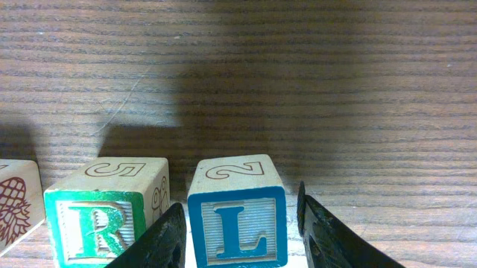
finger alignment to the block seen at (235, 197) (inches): right: 0.0, up: 0.9
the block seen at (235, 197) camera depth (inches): 2.9
